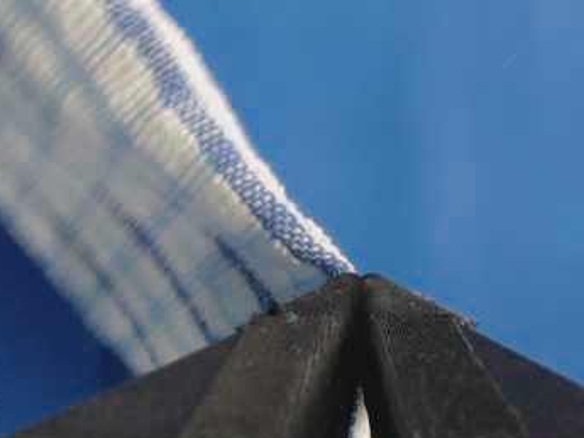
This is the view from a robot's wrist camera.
(1) Estimate the true distance between the spot at pixel (437, 381) and the spot at pixel (224, 5). [centimetres] Number only.
Solution: 22.9
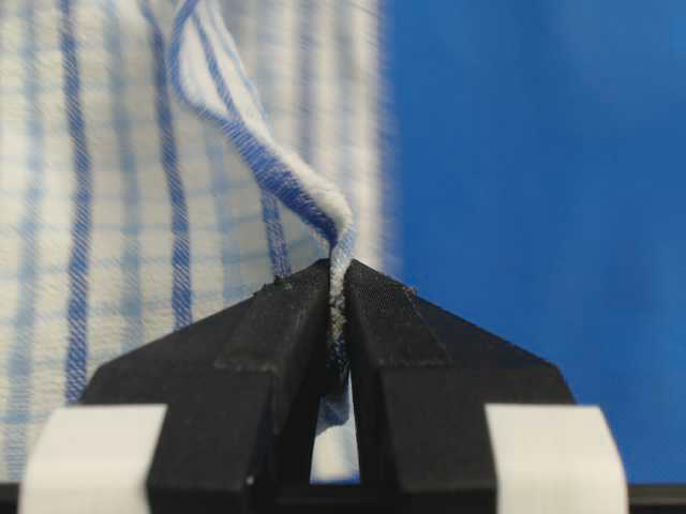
(2) Estimate the true distance between the spot at pixel (203, 401) and the spot at pixel (292, 312). [centimetres] Number only.
Solution: 3.5
